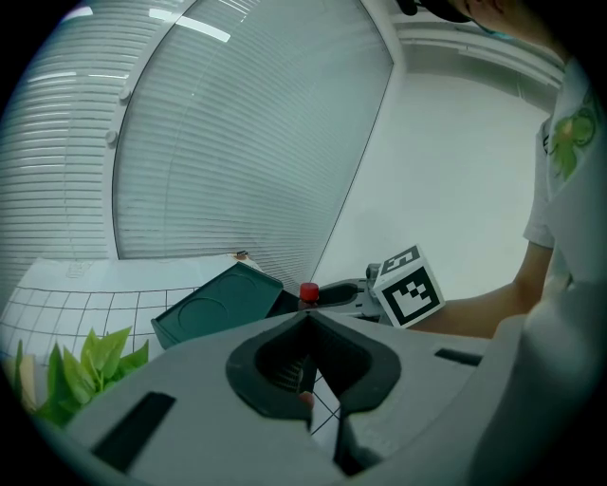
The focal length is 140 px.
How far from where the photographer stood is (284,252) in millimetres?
766

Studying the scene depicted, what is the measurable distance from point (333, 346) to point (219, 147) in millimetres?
532

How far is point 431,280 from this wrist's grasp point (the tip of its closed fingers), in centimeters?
12.6

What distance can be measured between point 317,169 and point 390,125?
64.2 cm

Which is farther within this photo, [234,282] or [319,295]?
[234,282]

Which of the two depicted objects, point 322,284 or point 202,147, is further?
point 322,284

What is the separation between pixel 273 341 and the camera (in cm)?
6.7

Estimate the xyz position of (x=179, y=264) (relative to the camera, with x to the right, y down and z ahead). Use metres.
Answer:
(-0.394, 0.070, 0.368)

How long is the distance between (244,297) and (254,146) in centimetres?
47.2

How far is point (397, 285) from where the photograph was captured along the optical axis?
132 mm

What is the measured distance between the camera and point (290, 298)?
0.351 metres

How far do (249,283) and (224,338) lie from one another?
27.4cm

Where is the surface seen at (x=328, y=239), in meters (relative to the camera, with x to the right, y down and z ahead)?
(0.175, -0.019, 1.016)

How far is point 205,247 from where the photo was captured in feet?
1.528

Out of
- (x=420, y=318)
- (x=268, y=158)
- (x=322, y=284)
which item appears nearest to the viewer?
(x=420, y=318)

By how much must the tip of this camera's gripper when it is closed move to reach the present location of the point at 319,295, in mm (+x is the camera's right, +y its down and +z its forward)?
(19, 43, 138)

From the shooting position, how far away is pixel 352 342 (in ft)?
0.203

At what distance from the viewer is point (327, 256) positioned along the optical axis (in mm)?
1028

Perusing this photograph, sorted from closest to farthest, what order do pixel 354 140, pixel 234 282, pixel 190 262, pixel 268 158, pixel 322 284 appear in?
pixel 234 282
pixel 190 262
pixel 268 158
pixel 354 140
pixel 322 284

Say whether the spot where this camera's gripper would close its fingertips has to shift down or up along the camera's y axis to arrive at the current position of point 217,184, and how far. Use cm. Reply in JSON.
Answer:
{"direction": "up", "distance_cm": 24.2}

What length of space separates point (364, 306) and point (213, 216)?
508 mm

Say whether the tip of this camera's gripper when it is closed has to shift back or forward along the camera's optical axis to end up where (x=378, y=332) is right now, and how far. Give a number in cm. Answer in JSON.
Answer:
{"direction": "back", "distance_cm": 4.1}

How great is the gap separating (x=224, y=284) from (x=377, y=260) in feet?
2.640

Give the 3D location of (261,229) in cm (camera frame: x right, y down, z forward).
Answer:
(-18.6, -5.7, 60.3)

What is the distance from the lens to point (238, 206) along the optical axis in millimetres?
490

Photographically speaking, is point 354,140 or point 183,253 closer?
point 183,253

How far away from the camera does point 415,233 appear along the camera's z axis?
0.661 metres
